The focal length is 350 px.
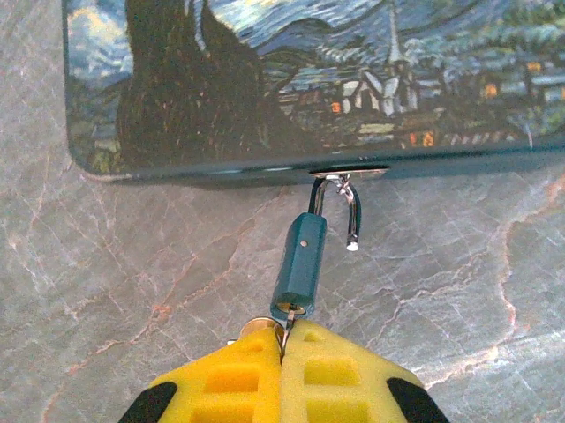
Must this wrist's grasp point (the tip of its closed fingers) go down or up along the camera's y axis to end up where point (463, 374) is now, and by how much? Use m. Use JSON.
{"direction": "down", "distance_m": 0.036}

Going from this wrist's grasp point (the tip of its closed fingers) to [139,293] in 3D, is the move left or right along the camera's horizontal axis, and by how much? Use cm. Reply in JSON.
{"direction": "left", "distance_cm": 7.7}

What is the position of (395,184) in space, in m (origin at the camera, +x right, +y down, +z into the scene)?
(0.053, -0.013, 0.157)

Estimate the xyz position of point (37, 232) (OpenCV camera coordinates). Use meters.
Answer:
(-0.144, 0.012, 0.205)

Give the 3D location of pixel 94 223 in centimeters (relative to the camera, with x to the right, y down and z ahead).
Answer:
(-10.5, 0.6, 19.6)

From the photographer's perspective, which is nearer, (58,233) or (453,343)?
(453,343)

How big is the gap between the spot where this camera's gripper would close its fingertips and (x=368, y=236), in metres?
0.081

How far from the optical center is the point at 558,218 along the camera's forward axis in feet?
0.467

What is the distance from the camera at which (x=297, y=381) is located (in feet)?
0.210

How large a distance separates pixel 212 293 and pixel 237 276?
1.7 centimetres

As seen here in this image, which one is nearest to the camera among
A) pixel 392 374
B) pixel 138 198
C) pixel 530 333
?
pixel 392 374

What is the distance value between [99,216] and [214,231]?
0.233 ft

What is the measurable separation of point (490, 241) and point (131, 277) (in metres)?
0.178

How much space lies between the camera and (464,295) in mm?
151

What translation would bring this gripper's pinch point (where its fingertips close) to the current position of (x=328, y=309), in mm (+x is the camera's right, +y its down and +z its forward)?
(23, 12, 71)

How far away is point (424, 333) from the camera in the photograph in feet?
0.507

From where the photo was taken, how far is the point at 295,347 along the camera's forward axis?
76mm

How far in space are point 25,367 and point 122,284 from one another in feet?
0.287

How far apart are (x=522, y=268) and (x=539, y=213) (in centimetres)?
2.4

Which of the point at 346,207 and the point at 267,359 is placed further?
the point at 346,207

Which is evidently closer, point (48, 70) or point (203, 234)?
point (203, 234)

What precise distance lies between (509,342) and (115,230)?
0.200m

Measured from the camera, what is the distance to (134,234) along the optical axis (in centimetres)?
19.0

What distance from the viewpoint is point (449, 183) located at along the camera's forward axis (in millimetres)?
152

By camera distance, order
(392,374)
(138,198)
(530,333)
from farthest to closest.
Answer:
1. (138,198)
2. (530,333)
3. (392,374)

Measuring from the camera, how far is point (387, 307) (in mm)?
158

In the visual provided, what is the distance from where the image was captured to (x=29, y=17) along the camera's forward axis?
207mm
